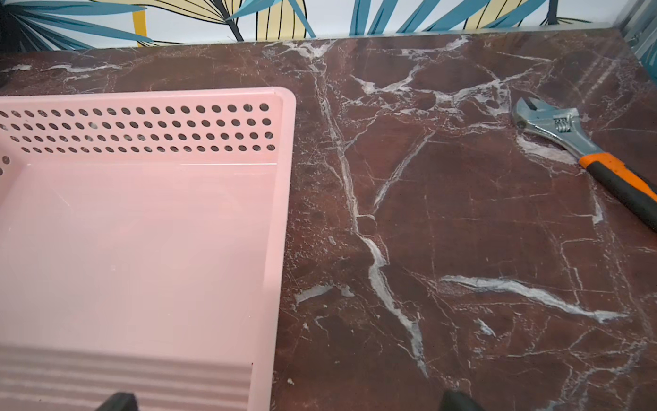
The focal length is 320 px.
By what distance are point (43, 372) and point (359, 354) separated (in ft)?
0.839

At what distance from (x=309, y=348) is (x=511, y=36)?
1.454ft

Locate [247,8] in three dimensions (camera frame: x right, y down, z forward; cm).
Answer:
(-11.9, -26.1, 46.1)

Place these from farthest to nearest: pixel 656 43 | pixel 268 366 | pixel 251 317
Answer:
1. pixel 656 43
2. pixel 251 317
3. pixel 268 366

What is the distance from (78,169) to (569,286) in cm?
48.6

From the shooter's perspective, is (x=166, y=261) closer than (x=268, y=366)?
No

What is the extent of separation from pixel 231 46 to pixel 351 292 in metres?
0.371

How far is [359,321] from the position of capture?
10.09 inches

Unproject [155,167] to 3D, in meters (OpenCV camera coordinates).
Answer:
(-0.191, -0.039, 0.331)

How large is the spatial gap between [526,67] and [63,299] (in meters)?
0.549

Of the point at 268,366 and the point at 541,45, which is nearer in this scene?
the point at 268,366

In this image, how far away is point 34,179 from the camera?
0.321 metres

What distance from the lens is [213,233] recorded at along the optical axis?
29.1 centimetres

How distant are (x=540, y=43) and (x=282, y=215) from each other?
1.374 feet

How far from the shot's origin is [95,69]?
43.0cm

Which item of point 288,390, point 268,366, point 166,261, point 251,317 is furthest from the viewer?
point 166,261

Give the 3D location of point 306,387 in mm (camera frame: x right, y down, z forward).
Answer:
(-17, 126, 229)

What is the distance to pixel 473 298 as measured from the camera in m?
0.271

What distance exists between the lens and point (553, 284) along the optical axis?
28.0 cm

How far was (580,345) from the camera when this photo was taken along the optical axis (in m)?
0.255

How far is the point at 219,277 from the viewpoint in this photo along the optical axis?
268 mm

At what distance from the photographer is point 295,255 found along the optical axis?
0.284 meters

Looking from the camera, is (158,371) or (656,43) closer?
(158,371)
